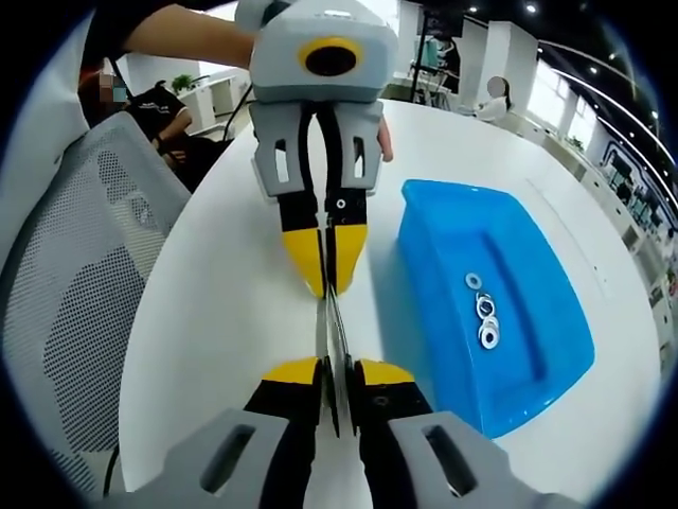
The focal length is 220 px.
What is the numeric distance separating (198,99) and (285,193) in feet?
10.90

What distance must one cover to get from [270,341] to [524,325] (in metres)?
0.20

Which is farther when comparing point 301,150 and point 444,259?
point 444,259

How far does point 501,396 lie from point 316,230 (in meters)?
0.17

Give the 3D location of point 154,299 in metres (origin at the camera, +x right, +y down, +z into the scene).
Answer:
(-0.158, 0.034, 0.138)

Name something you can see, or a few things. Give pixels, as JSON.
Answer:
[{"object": "mesh chair", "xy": [74, 276]}]

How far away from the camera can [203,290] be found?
14.9 cm

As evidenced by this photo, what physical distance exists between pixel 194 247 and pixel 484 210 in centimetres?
27.1

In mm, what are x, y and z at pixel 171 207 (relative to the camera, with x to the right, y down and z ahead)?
(-205, -63, 208)

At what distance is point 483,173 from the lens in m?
0.29

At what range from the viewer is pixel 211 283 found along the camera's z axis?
15.3 centimetres

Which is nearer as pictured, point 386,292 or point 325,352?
point 325,352

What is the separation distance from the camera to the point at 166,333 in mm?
123

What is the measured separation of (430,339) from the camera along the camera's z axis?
12.5 centimetres

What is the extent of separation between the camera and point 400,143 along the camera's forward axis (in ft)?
1.08

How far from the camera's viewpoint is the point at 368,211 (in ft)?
0.69

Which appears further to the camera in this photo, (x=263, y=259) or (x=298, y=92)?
(x=263, y=259)

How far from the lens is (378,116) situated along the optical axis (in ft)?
0.40
